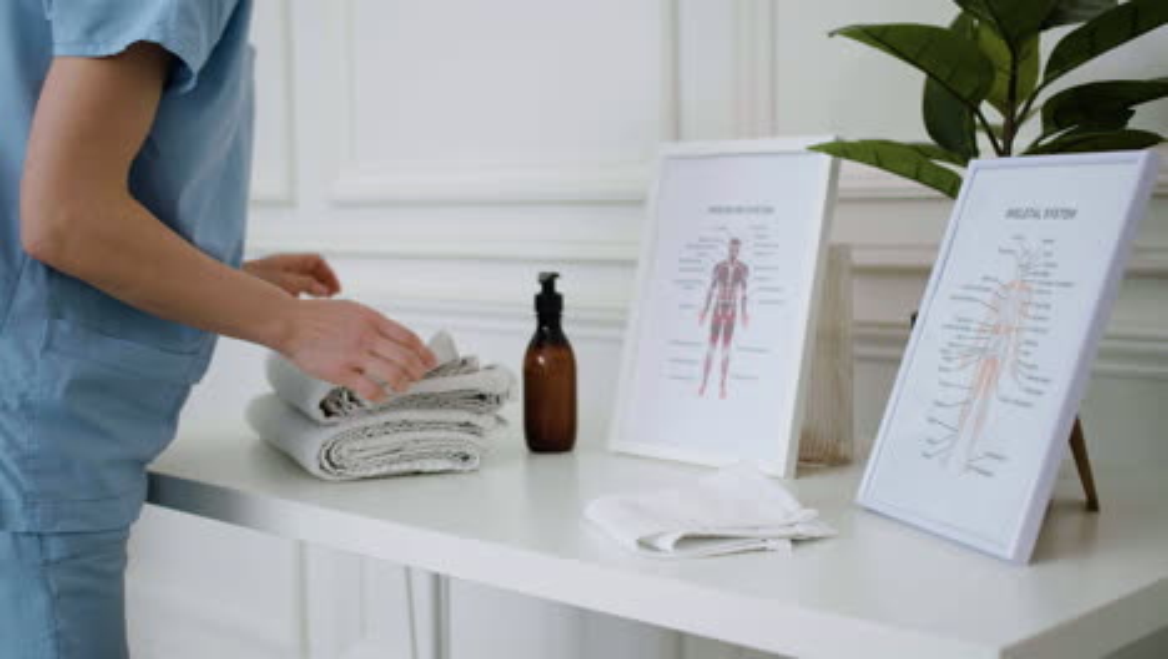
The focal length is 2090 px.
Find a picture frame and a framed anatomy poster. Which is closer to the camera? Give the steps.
Picture frame: pixel (725, 303), depth ≈ 207.0 cm
Framed anatomy poster: pixel (1004, 348), depth ≈ 172.1 cm
Compare the depths: 172.1 < 207.0
Answer: framed anatomy poster
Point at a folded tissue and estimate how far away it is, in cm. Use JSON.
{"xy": [710, 517], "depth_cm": 173.4}
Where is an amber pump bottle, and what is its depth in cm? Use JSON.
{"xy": [550, 375], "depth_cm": 211.7}
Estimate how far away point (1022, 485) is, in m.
1.653
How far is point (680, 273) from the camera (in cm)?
211.9
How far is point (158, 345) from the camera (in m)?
1.931
